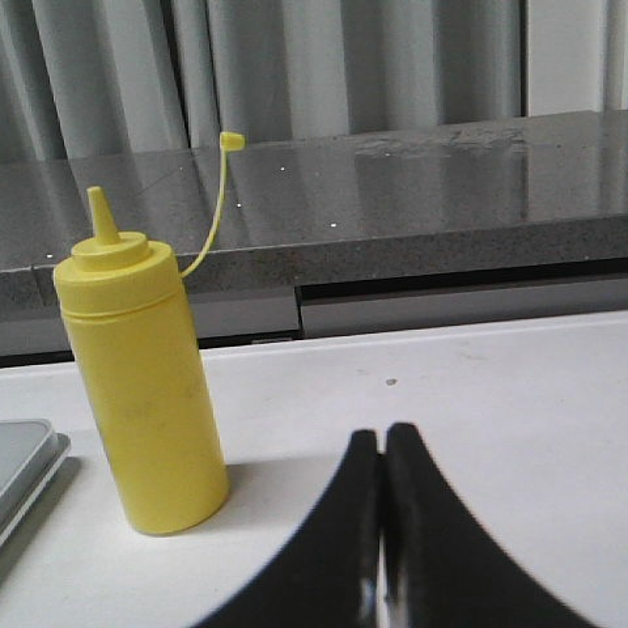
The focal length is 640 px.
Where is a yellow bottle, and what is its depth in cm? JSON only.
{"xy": [127, 317], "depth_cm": 33.1}
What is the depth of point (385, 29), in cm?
112.8
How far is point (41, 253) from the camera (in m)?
0.614
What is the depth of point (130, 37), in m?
1.074
